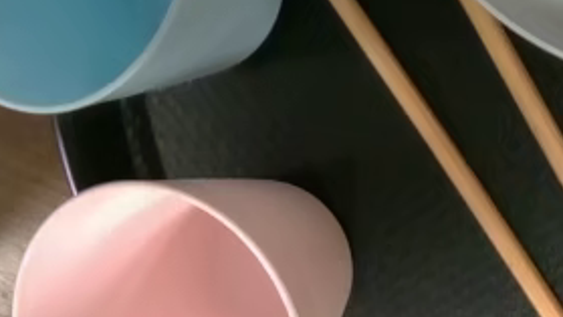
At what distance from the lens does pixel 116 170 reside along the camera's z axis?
236 millimetres

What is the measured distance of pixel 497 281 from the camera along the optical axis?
200 mm

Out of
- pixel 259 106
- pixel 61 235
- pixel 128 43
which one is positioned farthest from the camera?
pixel 259 106

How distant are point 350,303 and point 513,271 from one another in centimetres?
5.5

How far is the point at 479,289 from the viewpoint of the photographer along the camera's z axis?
202 mm

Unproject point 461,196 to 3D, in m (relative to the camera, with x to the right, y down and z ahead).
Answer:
(0.056, 0.012, 0.201)

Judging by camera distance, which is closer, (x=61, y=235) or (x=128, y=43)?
(x=61, y=235)

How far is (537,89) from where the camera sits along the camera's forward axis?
19.0 cm

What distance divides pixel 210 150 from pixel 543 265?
0.115m

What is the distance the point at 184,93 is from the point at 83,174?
0.045m

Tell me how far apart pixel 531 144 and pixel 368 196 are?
52 millimetres

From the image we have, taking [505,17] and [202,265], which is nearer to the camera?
[505,17]

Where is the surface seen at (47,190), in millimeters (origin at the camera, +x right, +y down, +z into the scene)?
(-92, 13, 260)

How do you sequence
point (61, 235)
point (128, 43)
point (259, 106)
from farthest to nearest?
1. point (259, 106)
2. point (128, 43)
3. point (61, 235)

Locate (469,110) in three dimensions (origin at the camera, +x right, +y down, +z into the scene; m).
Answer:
(0.057, -0.014, 0.198)

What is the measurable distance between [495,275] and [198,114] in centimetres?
11.2

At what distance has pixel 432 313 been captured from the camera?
20.8 cm

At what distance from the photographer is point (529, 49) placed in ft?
0.621

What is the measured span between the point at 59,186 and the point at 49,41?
0.096 metres

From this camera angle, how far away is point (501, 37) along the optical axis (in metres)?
0.189

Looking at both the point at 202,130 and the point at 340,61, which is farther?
the point at 202,130

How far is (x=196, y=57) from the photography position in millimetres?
166

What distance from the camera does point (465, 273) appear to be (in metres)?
0.203
